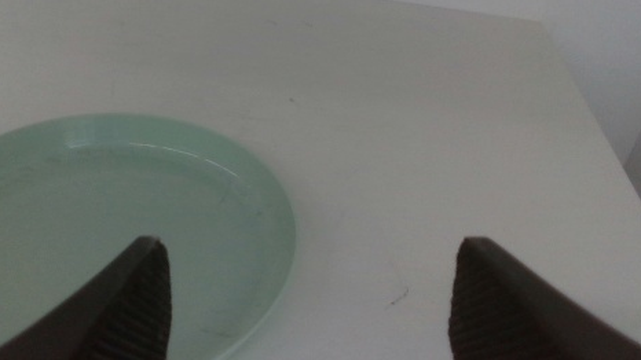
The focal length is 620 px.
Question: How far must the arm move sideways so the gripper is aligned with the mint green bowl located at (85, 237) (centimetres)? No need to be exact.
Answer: left 11 cm

